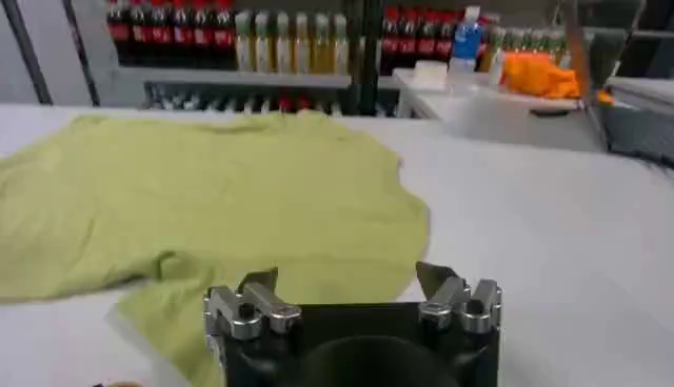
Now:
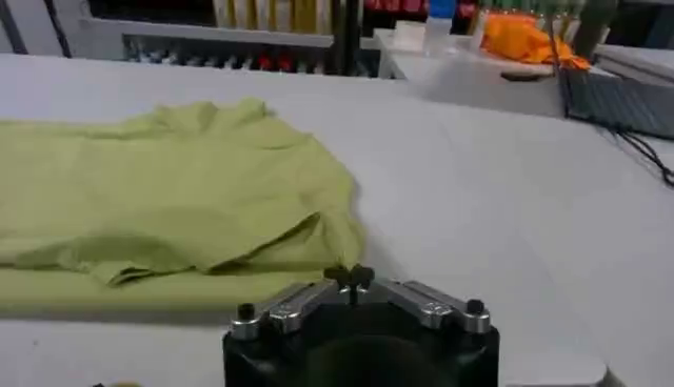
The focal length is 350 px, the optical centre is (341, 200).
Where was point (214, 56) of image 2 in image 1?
[233, 98]
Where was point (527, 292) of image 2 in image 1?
[641, 349]
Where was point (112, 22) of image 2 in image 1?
[138, 70]
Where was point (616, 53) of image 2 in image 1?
[635, 85]
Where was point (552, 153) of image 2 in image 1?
[607, 189]
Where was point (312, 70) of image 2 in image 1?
[330, 111]
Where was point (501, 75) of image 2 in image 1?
[531, 111]
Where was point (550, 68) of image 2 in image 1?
[574, 103]
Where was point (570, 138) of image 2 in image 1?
[619, 173]
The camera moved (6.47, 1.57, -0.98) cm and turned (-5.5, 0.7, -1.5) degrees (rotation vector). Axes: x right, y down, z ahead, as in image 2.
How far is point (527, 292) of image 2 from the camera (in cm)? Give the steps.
Match in image 1: (641, 349)
Lens distortion: small
Without the rotation = (641, 349) rotated by (5.5, -0.7, 1.5) degrees = (620, 317)
Shift in x = 620 - 527 = 93 px
Pixels from centre = 620 - 341 = 279 px
Depth = (focal length * move right - pixels from centre * move ahead) / shift = (350 * 6.47 - 279 * (-0.98)) / 93 = (2264.5 - (-273.42)) / 93 = 2537.92 / 93 = 27.3 cm
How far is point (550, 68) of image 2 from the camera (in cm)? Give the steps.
Match in image 1: (574, 103)
Lens distortion: small
Without the rotation = (574, 103) rotated by (5.5, -0.7, 1.5) degrees = (578, 73)
Shift in x = 578 - 550 = 28 px
Pixels from centre = 578 - 341 = 237 px
Depth = (focal length * move right - pixels from centre * move ahead) / shift = (350 * 6.47 - 237 * (-0.98)) / 28 = (2264.5 - (-232.26)) / 28 = 2496.76 / 28 = 89.2 cm
